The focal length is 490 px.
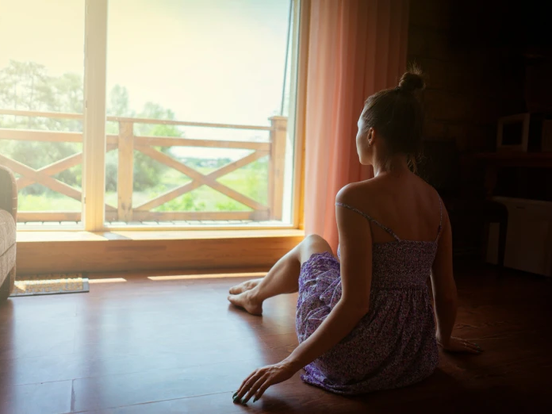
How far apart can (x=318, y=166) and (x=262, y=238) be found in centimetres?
56

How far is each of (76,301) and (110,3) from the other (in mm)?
1754

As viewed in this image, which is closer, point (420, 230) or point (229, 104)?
point (420, 230)

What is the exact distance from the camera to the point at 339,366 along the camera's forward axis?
137 centimetres

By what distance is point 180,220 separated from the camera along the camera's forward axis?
3.27 meters

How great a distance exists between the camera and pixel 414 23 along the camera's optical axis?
133 inches

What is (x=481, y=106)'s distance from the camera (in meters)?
3.64

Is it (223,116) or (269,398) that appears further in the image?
(223,116)

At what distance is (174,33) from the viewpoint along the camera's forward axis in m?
3.03

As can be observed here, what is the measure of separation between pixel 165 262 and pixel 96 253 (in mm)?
382

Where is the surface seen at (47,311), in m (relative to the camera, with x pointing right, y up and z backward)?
(-0.93, -0.42, -1.98)

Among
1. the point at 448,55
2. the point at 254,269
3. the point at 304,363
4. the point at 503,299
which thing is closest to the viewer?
the point at 304,363

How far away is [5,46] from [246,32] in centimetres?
143

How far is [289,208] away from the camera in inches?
134

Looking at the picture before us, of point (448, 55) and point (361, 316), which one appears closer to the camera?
point (361, 316)

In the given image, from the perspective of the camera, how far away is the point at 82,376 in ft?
4.61

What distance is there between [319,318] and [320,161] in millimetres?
1739

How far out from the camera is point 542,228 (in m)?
3.04

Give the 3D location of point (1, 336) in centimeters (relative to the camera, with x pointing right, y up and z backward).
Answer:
(-95, -45, -169)

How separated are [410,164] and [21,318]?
1.56m

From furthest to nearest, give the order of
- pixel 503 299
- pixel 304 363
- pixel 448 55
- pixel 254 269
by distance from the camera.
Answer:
pixel 448 55
pixel 254 269
pixel 503 299
pixel 304 363

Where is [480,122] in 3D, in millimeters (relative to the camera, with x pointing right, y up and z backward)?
(1509, 624, -3650)

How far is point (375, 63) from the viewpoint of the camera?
3094 millimetres
